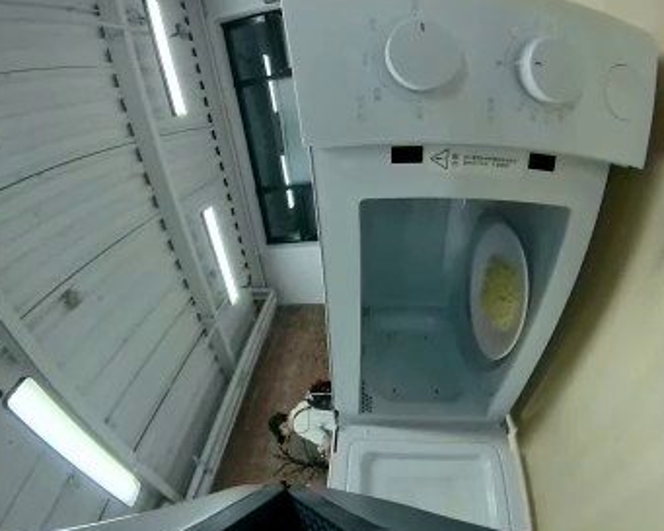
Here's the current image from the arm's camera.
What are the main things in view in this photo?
An open microwave with a dish of yellow food inside, ceiling lights, a dark-framed window and a person in the background.
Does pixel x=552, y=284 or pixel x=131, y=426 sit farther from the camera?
Pixel x=131, y=426.
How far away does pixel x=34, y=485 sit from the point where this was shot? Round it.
~1.0 meters.
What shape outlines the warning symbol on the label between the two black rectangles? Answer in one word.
Triangle
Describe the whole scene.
The camera's view is turned sideways, showing a white appliance with its door open and food inside. Behind it is a large room with a pale ceiling, bright strip lights and a dark-framed window. A person in a light top can be seen in the background, near a brownish surface.
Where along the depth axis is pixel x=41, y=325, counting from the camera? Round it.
~1.4 meters.
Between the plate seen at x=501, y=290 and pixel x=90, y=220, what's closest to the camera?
The plate seen at x=501, y=290.
